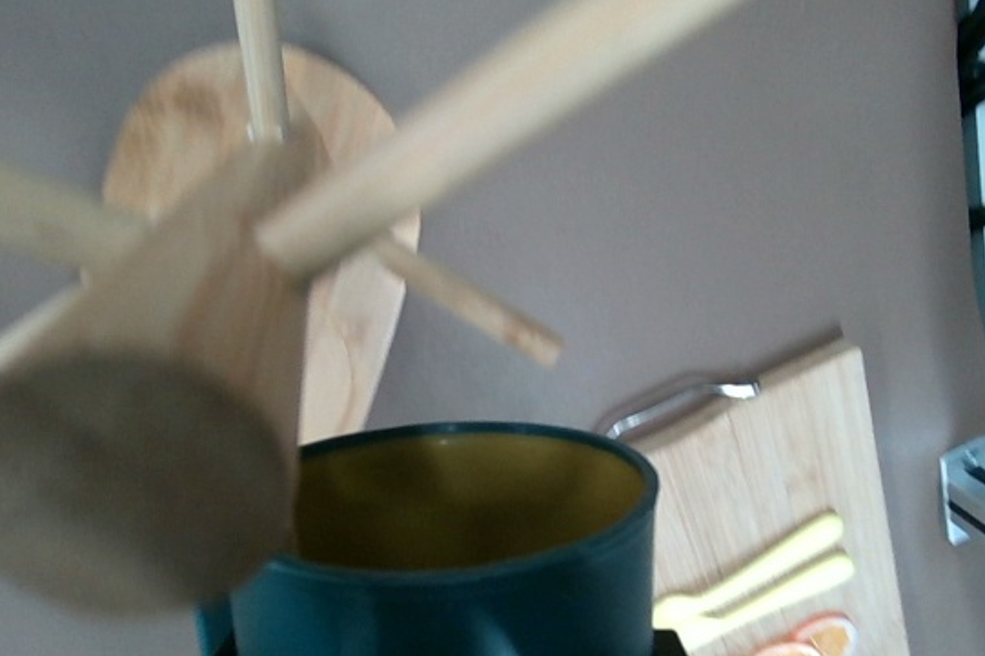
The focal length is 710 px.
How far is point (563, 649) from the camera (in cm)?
10.4
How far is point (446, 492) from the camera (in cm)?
16.3
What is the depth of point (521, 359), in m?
0.375
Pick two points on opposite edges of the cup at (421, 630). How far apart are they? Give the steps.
Actual size ≈ 6.9 cm
Opposite edges: (235, 630), (650, 630)
Size in pixels = 650 - 235 = 415 px
